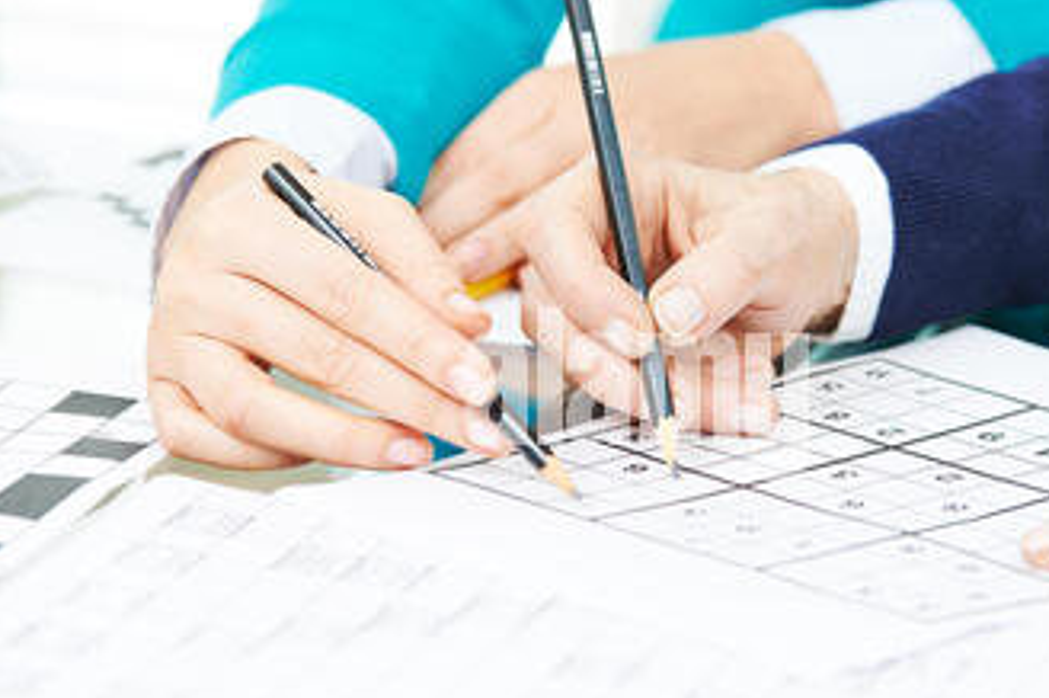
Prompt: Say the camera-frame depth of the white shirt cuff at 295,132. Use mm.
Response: Close to 921 millimetres.

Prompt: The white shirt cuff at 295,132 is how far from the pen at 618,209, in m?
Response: ~0.148 metres

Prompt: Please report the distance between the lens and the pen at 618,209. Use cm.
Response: 83.5 centimetres from the camera.

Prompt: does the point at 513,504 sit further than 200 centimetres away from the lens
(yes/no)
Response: no

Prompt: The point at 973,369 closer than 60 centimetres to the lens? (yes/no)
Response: no

